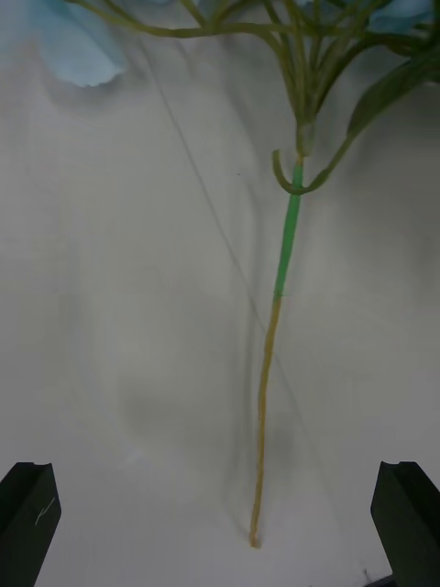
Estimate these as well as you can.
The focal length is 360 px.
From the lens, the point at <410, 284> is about 0.14m away.
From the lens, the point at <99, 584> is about 0.17m away.
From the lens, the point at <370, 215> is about 0.13m away.
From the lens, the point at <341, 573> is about 0.18m away.
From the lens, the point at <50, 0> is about 0.10m away.
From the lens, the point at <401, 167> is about 0.13m away.
